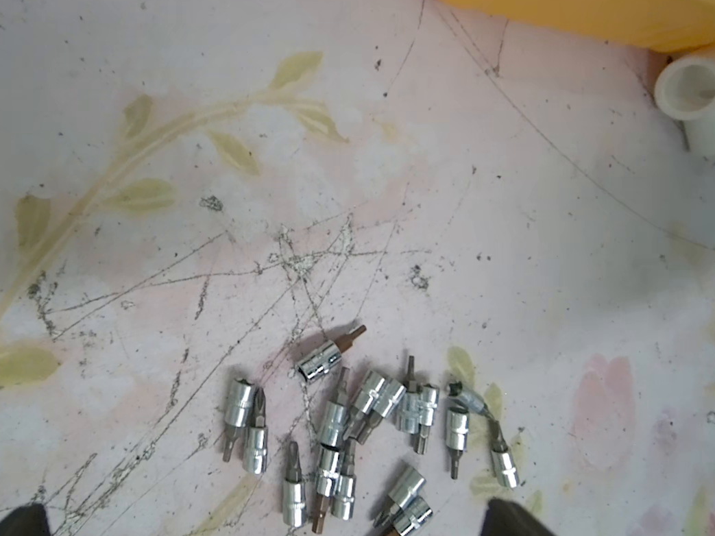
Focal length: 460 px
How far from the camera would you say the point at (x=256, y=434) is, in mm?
195 mm.
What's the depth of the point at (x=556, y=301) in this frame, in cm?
29.0 cm.
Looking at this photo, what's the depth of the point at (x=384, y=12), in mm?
231 mm.
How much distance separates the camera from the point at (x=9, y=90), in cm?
15.2 cm.
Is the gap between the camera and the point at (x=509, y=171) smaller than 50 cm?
Yes.
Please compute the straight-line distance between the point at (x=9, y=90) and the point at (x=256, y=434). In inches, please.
6.4 in.
